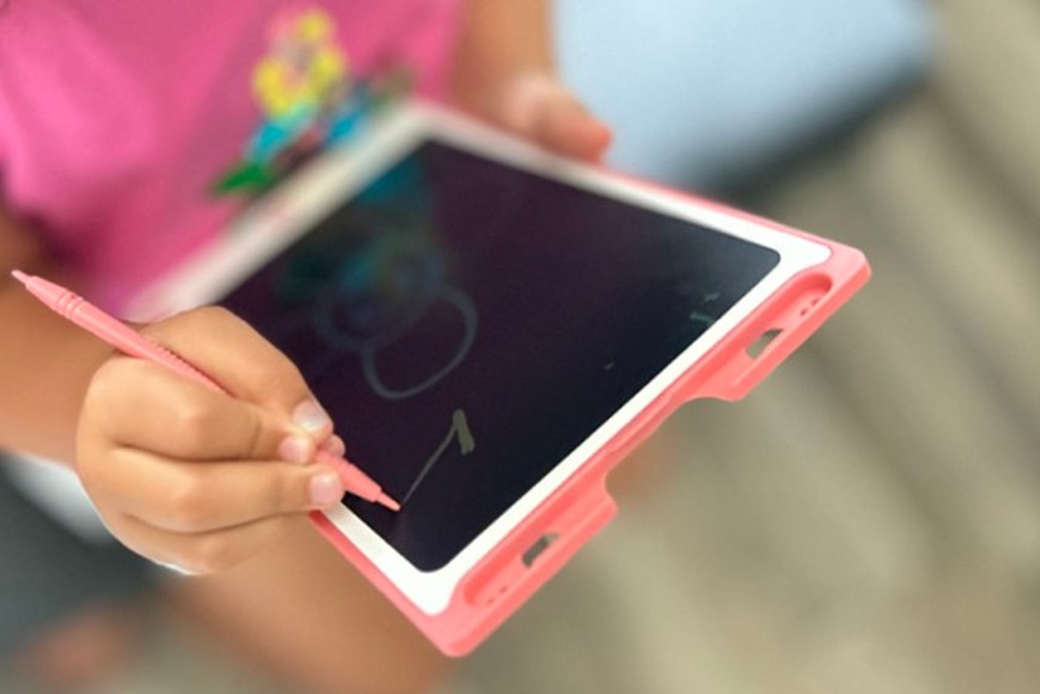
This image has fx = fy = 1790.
The length of the pink stylus at [176, 365] is about 0.113 m.
The depth of the black screen at [486, 331] is 0.506 m.
The real-world width of the black screen at [486, 331] is close to 0.135 m.
